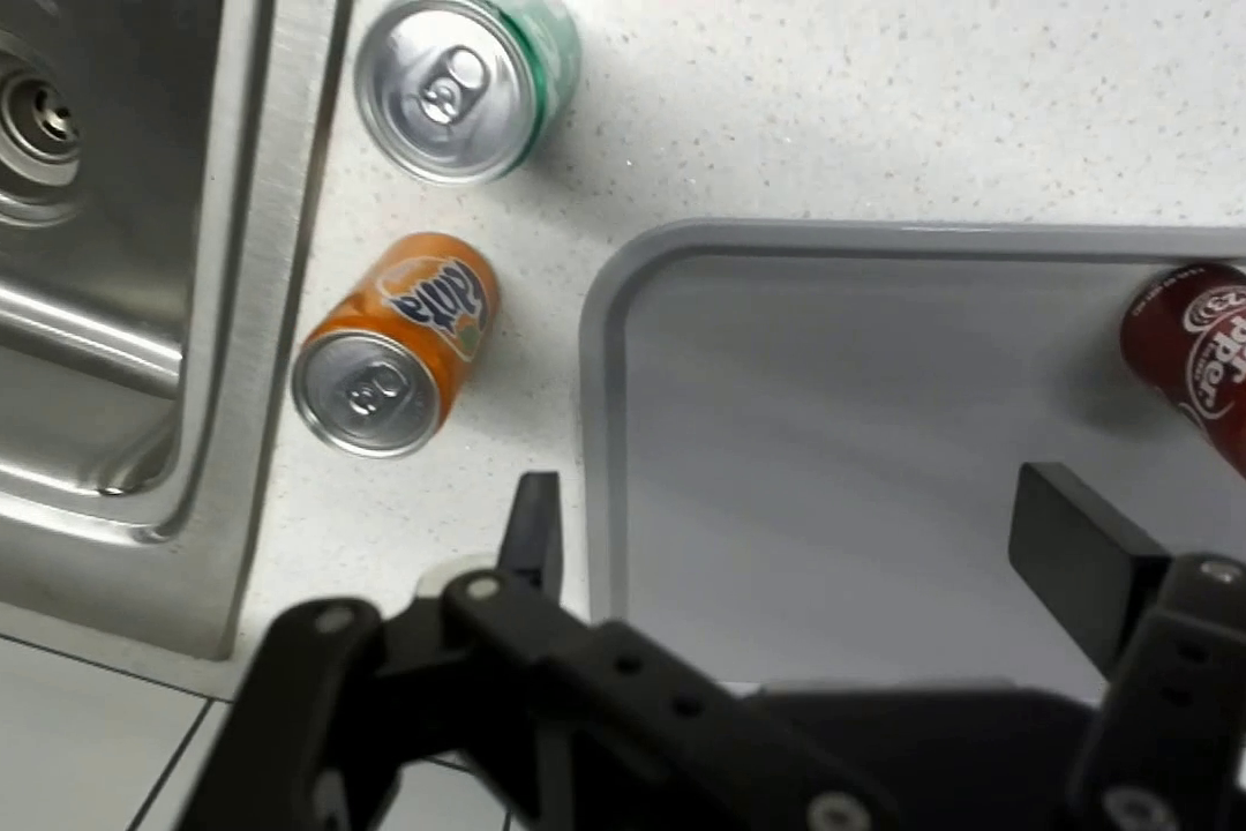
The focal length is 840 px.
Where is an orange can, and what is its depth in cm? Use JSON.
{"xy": [383, 365], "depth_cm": 29.5}
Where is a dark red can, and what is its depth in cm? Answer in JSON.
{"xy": [1229, 347], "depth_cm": 30.6}
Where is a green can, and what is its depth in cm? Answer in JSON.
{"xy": [470, 61], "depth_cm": 24.3}
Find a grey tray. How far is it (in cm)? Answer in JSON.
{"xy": [834, 367], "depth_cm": 39.4}
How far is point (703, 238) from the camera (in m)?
0.352
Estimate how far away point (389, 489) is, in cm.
45.0
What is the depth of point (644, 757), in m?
0.081
